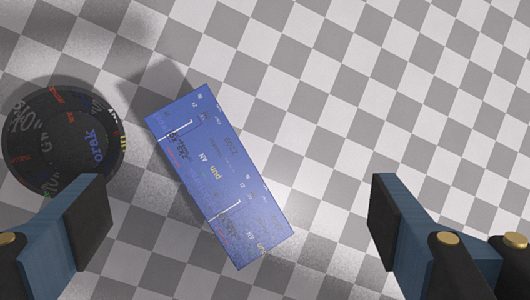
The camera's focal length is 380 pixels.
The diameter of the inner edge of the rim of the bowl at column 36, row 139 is 0.092 meters.
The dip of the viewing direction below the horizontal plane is 77 deg.
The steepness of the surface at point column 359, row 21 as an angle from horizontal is 0 deg.
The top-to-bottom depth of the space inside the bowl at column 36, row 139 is 0.032 meters.
